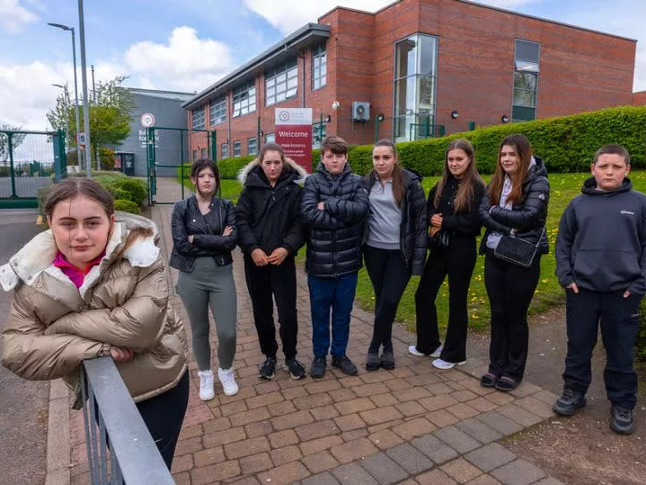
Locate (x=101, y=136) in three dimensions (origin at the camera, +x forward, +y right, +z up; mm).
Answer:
(27801, -12559, 6002)

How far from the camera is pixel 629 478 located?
2.81 m

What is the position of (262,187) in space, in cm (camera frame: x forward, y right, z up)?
(403, -49, 45)

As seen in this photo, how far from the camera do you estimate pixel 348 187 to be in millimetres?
4085

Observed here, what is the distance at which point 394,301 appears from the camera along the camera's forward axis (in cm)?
429

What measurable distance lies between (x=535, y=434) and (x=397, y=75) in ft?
72.9

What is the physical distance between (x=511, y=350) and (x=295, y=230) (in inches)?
78.9

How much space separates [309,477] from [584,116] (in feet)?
43.6

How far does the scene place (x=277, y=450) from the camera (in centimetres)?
314

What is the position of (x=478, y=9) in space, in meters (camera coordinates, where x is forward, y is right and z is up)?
(23.62, 7.52, 11.25)

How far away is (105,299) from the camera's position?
180 cm

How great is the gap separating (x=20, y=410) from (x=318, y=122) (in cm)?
2247

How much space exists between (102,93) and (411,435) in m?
30.6

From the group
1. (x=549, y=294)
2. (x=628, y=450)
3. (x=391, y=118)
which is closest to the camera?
(x=628, y=450)

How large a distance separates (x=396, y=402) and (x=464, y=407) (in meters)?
0.51

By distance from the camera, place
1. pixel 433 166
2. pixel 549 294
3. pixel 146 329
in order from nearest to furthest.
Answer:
pixel 146 329
pixel 549 294
pixel 433 166

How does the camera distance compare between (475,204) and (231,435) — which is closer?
(231,435)

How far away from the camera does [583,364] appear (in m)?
3.53

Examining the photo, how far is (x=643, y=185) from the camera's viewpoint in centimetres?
1021

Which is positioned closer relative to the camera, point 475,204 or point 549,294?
point 475,204

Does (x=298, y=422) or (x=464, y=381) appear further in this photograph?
(x=464, y=381)

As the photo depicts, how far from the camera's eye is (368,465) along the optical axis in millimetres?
2955

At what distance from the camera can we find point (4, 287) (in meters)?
1.63
